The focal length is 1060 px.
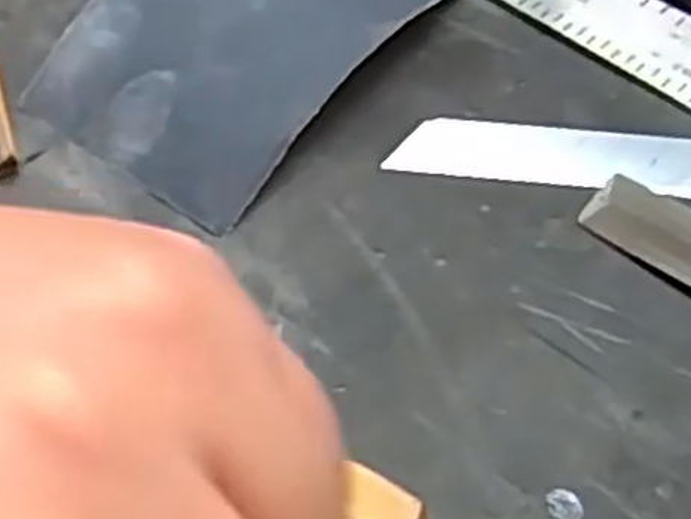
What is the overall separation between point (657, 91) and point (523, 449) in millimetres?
107

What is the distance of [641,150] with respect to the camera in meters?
0.259

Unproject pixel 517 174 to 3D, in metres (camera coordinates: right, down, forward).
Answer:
(0.042, -0.021, 0.258)

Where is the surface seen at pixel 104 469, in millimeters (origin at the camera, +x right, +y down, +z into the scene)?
(-27, 23, 117)

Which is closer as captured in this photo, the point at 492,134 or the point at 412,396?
the point at 412,396

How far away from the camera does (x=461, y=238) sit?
0.246 meters

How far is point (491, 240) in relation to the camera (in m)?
0.246

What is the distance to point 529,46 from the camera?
281mm

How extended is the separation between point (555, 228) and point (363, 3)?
77 mm

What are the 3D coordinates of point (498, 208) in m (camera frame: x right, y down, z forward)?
(0.036, -0.012, 0.251)

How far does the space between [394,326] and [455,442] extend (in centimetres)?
3.0

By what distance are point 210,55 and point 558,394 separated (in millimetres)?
118

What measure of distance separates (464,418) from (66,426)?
4.71 inches

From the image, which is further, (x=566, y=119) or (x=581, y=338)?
(x=566, y=119)

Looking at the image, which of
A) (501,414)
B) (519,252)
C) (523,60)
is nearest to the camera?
(501,414)

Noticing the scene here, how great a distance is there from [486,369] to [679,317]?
4.4 centimetres

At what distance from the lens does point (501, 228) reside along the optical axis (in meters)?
0.248

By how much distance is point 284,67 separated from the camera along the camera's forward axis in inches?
10.22

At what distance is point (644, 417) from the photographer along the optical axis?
21.8 cm

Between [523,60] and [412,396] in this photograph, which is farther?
[523,60]

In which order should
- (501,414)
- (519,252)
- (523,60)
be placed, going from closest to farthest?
(501,414) < (519,252) < (523,60)

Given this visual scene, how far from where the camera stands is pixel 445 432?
219 millimetres

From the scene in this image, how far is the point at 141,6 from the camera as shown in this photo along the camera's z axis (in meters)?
0.276
